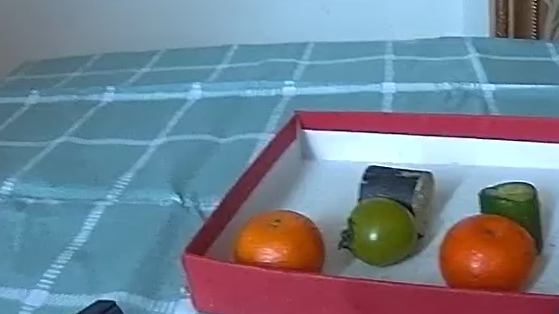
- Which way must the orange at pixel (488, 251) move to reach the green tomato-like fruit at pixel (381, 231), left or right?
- left
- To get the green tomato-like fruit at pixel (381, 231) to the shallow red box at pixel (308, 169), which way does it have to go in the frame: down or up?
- up
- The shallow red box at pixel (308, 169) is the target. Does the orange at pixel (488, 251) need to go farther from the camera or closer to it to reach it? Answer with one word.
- farther
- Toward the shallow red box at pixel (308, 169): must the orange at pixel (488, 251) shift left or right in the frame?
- left
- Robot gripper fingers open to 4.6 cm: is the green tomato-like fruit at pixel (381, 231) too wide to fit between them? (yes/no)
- no
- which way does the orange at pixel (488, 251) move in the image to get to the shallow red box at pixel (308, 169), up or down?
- up
